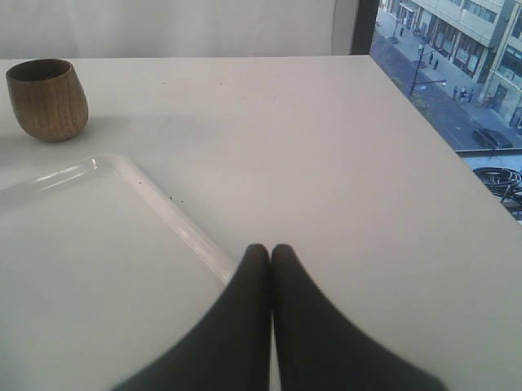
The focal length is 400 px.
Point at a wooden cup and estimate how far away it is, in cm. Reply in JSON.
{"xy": [47, 98], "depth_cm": 42.1}
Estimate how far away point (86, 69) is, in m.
0.64
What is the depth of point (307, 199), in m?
0.38
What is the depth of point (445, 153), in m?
0.46
